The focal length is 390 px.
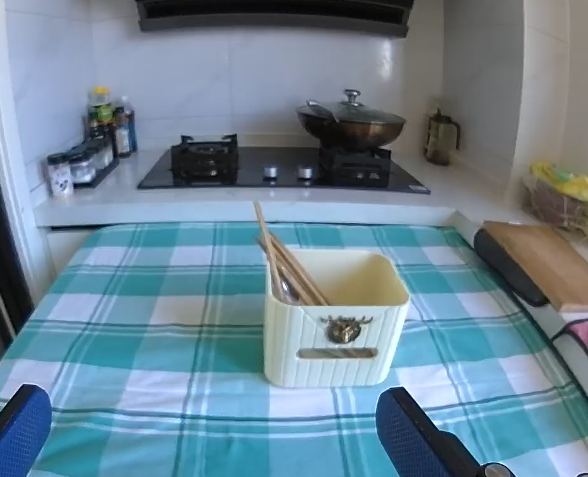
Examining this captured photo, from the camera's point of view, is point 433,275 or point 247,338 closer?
point 247,338

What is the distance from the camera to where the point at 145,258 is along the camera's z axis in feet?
2.342

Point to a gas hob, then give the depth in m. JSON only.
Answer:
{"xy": [281, 171], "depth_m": 1.064}

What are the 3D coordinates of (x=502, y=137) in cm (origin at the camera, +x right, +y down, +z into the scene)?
(62.8, -30.4, 101.1)

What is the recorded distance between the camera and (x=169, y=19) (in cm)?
106.6

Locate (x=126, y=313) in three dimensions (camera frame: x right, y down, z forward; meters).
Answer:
(-0.257, 0.115, 0.555)

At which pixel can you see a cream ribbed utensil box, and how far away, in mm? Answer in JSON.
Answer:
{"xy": [336, 325], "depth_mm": 412}

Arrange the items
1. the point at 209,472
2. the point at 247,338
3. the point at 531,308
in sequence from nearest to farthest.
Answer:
the point at 209,472 → the point at 247,338 → the point at 531,308

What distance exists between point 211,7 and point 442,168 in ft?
2.999

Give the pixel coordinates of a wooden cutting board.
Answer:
(549, 275)

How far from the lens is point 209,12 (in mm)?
1079

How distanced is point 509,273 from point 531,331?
0.441 feet

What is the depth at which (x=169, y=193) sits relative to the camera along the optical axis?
88.7 cm

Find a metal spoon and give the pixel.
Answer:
[286, 290]

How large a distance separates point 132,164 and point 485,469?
1.222 m

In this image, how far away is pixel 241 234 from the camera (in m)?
0.815

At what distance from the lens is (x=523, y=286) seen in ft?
2.037

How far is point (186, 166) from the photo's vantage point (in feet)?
3.360

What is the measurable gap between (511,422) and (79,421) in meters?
0.538

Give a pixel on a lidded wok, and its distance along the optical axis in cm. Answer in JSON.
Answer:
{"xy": [351, 123], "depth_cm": 97.6}

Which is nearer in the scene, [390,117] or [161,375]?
[161,375]

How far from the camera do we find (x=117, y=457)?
330mm

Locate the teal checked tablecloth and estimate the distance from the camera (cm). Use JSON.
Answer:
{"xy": [152, 467], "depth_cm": 32.7}
